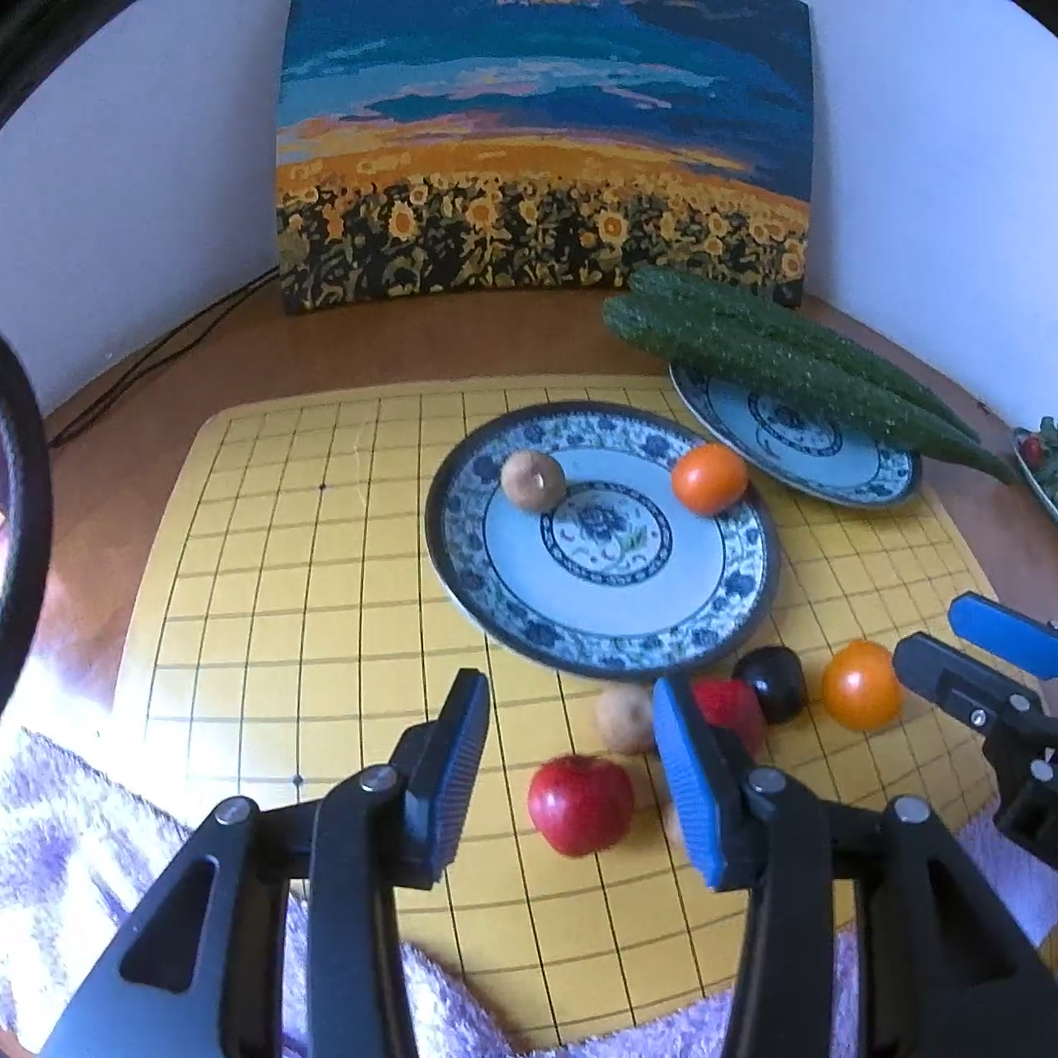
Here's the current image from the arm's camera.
Operator: After rotating the photo 90 degrees counterclockwise, is the red apple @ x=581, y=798 lower or higher than the orange @ x=862, y=688?
Robot: lower
Operator: If this photo were flipped vertically, top to bottom, would the orange @ x=862, y=688 be on the left or right side of the red apple?
Robot: right
